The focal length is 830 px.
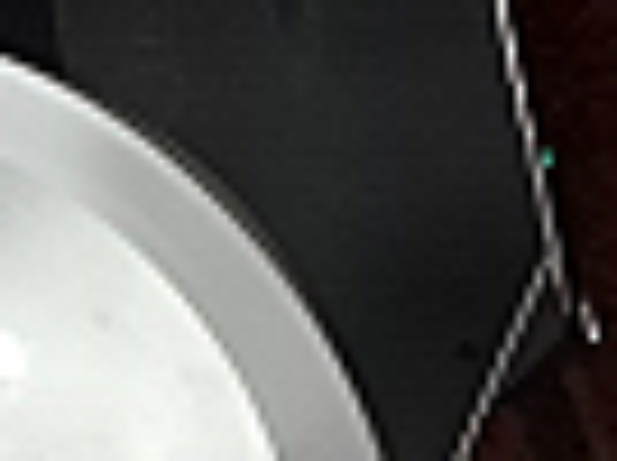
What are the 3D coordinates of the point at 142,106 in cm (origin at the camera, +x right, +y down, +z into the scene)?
(-8.9, -6.7, 43.5)

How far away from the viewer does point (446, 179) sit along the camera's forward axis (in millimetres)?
409

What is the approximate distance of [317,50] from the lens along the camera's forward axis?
1.359ft

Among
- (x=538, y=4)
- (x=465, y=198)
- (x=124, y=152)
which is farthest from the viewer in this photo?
(x=538, y=4)

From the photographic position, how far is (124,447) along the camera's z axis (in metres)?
0.150

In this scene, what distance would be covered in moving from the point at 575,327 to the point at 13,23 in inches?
13.58

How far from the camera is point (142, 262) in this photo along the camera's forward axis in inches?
5.51

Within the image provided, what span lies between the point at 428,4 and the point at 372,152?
0.246ft

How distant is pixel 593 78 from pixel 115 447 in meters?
0.560

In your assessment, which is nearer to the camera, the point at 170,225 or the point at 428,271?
the point at 170,225

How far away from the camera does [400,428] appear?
41.6 centimetres

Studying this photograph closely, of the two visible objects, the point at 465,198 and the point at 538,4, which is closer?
the point at 465,198

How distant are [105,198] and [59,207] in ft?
0.047

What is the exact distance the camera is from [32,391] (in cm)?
15.1

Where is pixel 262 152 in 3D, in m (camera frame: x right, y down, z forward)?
(-0.024, -0.040, 0.423)

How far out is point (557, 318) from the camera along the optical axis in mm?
410

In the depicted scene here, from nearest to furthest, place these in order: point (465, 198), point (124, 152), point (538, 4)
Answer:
point (124, 152)
point (465, 198)
point (538, 4)

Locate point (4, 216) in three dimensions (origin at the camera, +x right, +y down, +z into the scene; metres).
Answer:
(-0.053, -0.002, 0.140)

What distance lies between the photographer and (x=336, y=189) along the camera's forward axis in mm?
417

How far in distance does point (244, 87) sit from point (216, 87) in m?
0.015

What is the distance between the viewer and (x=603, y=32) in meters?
0.625

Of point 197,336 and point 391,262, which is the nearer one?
point 197,336

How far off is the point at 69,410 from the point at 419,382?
0.284 metres
